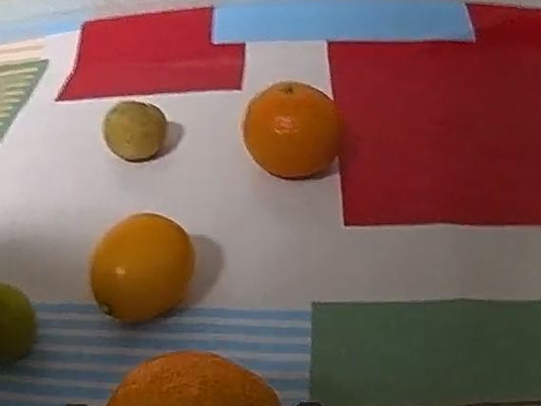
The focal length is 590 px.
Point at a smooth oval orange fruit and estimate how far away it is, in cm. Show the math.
Location: (143, 261)
Endpoints: (92, 292), (191, 242)
Size in the image = √((191 − 92)² + (292 − 242)²) = 111 px
Real size ≈ 3.6 cm
Depth = focal length × real size / size in the image = 590 × 3.6 / 111 = 19.1 cm
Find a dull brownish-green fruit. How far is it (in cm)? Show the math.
Location: (133, 128)
Endpoints: (103, 131), (166, 131)
Size in the image = 166 − 103 = 63 px
Real size ≈ 2.8 cm
Depth = focal length × real size / size in the image = 590 × 2.8 / 63 = 26.2 cm
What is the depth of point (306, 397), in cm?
16.8
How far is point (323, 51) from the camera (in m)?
0.312
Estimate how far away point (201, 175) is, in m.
0.251
